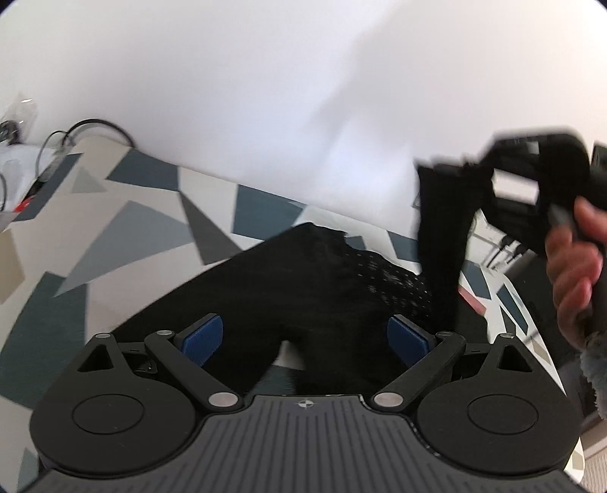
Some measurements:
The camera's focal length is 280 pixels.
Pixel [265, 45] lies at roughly 292 millimetres from the camera.
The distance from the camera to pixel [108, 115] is 313 millimetres.
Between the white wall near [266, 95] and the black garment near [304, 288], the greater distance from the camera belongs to the white wall.
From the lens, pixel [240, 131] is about 368 millimetres away.
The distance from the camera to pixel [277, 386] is 213 millimetres.
